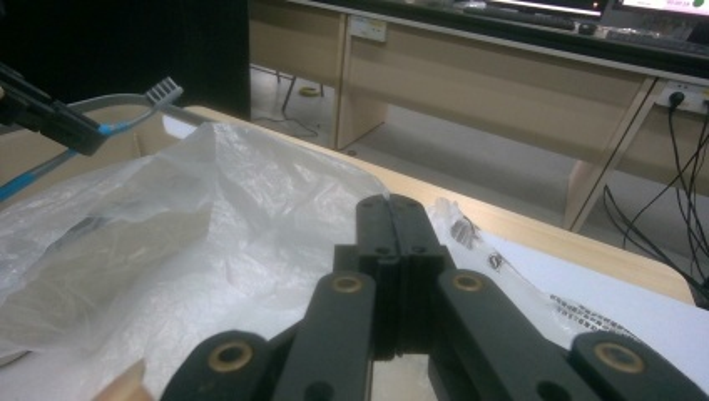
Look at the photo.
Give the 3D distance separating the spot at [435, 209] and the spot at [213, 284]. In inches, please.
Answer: ~8.7 in
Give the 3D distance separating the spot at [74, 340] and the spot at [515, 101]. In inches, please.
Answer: ~61.1 in
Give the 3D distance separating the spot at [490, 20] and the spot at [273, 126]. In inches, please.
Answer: ~52.6 in
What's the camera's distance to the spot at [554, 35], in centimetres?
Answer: ~114.5 cm
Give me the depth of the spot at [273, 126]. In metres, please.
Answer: ~2.155 m
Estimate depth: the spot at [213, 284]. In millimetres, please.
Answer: ~289 mm
